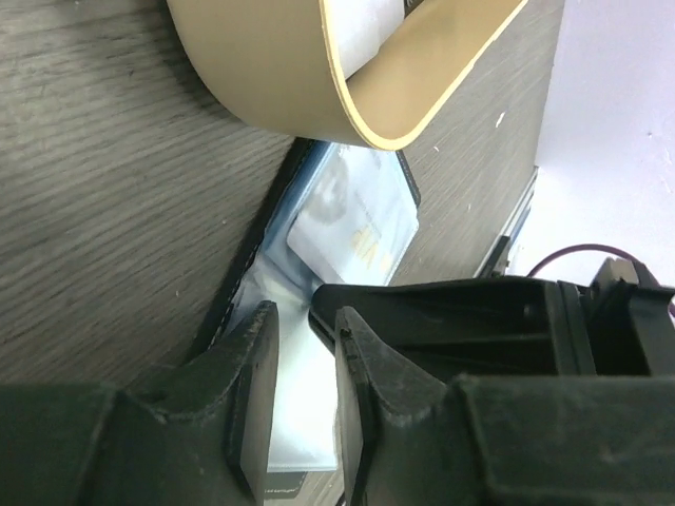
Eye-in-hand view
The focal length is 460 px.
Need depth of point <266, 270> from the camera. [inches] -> 5.7 in.
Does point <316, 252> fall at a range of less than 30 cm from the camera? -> Yep.
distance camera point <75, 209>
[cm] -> 8.7 cm.
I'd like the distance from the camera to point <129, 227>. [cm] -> 9.9 cm.
